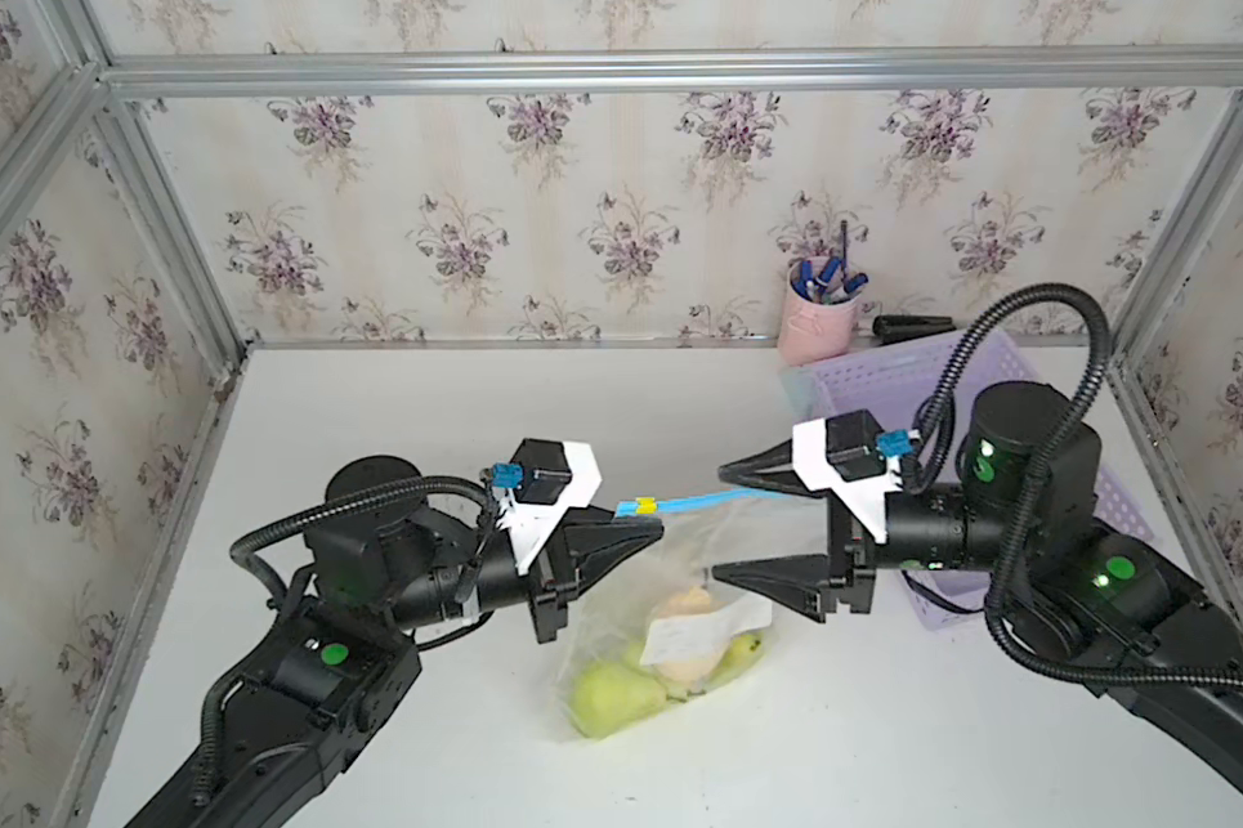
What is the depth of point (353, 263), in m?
1.170
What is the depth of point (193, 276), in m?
1.141
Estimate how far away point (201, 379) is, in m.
1.214
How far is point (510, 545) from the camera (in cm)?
60.7
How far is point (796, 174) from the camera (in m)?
1.104
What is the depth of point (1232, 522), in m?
1.079
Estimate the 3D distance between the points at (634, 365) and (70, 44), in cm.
68.8
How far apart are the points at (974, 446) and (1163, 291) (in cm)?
81.7
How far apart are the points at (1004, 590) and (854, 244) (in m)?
0.716
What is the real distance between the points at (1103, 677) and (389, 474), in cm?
42.2
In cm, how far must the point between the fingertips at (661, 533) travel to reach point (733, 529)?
6.6
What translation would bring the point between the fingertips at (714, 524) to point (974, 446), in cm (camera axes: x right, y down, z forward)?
14.4, -5.3, -8.2
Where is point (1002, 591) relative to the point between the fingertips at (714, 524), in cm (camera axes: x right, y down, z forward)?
16.0, 3.0, -8.4
